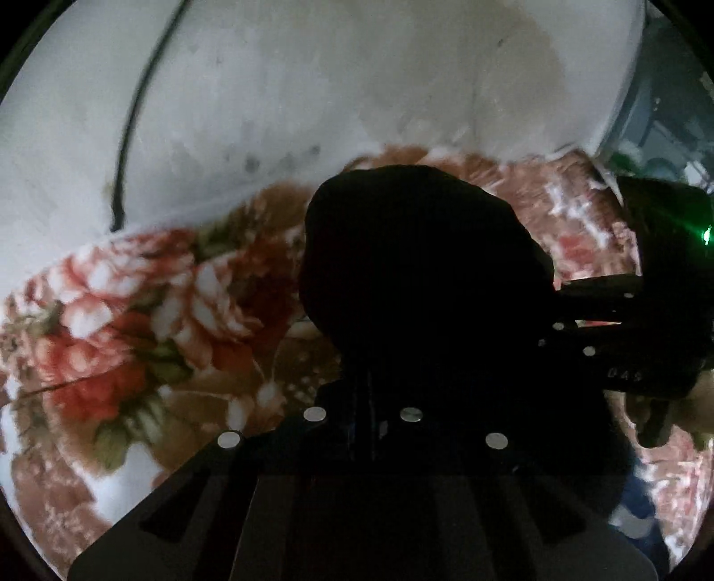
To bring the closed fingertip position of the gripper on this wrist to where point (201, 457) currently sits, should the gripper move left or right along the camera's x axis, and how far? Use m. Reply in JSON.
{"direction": "left", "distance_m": 0.046}

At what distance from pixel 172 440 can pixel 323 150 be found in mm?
291

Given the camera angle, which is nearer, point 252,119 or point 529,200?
point 252,119

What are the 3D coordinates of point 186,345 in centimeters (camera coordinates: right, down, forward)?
(-13.2, 3.7, 17.3)

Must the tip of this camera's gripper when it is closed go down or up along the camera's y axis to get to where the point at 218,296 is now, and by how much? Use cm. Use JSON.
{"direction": "up", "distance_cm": 3.4}

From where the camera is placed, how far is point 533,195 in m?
0.38

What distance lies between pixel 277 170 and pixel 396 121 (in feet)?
0.49

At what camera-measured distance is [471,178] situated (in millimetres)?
313

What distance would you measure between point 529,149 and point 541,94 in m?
0.14

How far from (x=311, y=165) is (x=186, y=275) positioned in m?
0.16

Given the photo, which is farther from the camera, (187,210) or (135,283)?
(187,210)

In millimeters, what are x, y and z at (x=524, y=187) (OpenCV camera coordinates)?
(261, -175, 362)

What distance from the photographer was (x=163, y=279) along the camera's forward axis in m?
0.18

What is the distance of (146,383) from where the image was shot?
0.474 ft

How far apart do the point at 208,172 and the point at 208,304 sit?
121 mm

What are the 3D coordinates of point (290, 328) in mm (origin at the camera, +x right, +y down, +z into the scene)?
(-58, 26, 214)

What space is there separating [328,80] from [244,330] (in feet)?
0.77

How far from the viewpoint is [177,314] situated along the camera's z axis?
0.18 m

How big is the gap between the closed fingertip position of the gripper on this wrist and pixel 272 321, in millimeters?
109

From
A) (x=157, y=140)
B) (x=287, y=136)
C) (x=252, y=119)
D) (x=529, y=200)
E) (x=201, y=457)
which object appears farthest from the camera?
(x=529, y=200)

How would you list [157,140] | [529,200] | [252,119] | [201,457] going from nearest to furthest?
[201,457] → [157,140] → [252,119] → [529,200]

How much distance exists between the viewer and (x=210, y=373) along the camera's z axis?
0.17m

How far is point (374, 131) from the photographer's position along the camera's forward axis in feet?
0.88

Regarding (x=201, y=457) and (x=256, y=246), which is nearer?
(x=201, y=457)

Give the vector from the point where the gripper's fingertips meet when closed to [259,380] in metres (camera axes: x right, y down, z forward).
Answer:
(-0.076, 0.027, 0.056)

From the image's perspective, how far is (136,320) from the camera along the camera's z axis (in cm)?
15.7

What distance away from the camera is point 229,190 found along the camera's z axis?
225mm
